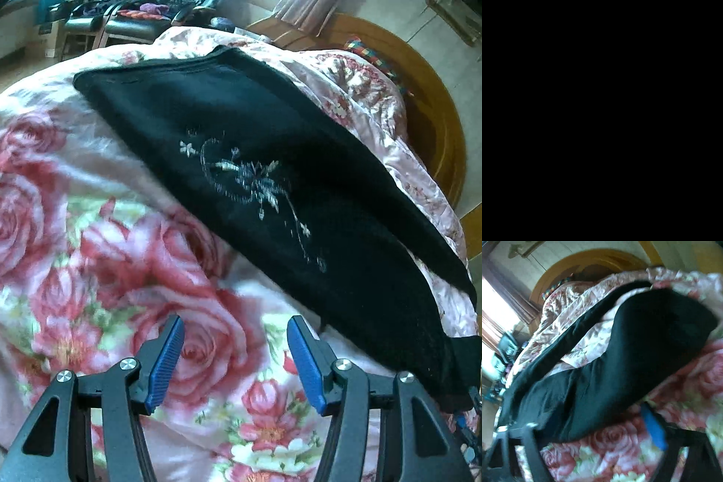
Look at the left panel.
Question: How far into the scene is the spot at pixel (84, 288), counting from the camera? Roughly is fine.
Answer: ~104 mm.

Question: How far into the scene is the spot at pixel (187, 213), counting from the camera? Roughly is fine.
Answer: ~149 mm.

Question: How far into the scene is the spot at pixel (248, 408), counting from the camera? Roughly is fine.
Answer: ~127 mm.

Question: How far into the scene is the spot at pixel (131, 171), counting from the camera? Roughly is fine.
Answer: ~140 mm.

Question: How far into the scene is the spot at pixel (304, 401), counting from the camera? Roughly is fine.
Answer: ~132 mm.

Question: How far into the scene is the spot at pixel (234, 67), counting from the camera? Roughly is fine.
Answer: ~233 mm.

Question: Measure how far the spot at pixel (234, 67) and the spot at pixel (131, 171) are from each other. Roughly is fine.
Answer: ~209 mm.

